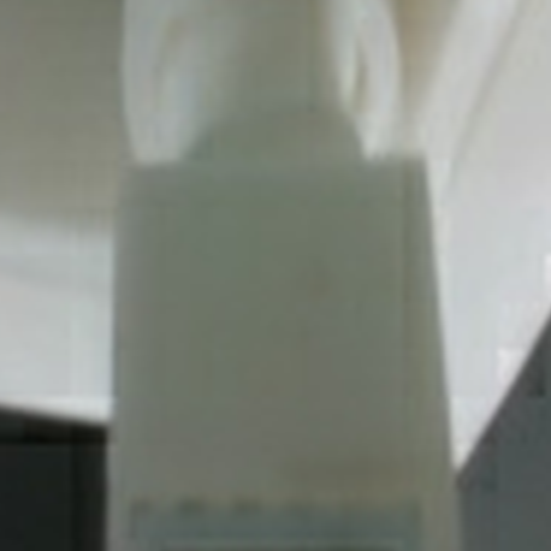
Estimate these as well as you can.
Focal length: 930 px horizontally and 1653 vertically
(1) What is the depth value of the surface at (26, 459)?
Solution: 207mm.
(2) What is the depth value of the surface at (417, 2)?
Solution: 117mm.
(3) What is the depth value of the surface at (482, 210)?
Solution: 125mm.
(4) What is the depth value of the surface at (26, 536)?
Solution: 224mm.
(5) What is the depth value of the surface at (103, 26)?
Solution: 135mm.
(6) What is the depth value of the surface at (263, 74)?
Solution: 85mm.
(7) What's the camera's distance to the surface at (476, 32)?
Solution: 109mm.
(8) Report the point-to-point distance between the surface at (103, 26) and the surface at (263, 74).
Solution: 56mm.
